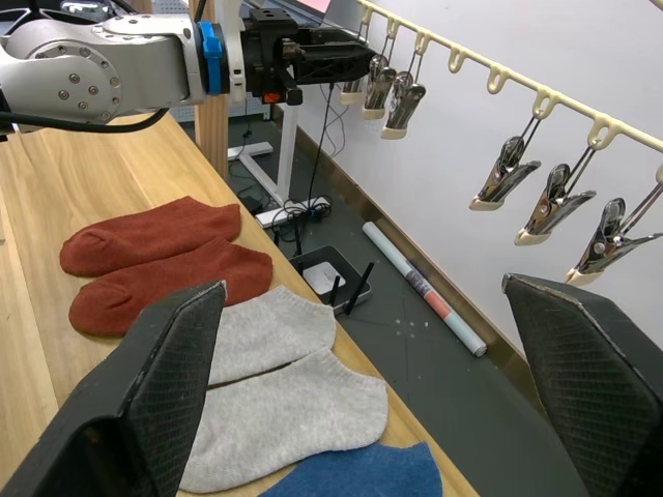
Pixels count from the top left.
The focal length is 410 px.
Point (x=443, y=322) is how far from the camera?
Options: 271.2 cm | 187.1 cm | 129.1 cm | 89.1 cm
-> 129.1 cm
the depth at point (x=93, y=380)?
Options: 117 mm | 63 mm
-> 63 mm
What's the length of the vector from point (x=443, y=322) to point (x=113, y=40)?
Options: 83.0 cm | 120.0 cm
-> 120.0 cm
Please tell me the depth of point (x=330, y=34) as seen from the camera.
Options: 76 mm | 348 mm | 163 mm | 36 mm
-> 348 mm
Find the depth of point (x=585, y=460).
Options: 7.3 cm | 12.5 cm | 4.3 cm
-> 7.3 cm
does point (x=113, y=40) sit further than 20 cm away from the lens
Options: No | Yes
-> Yes
